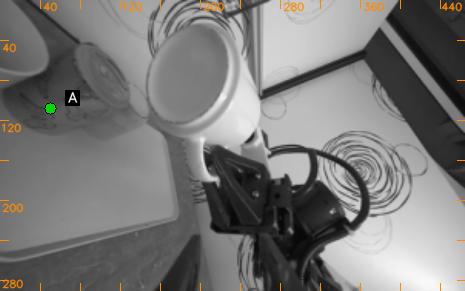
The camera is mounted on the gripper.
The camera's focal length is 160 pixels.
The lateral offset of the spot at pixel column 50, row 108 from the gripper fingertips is 23 centimeters to the left.
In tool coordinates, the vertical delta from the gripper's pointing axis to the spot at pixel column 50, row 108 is 4 centimeters up.
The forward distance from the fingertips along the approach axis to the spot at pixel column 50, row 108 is 15 centimeters.
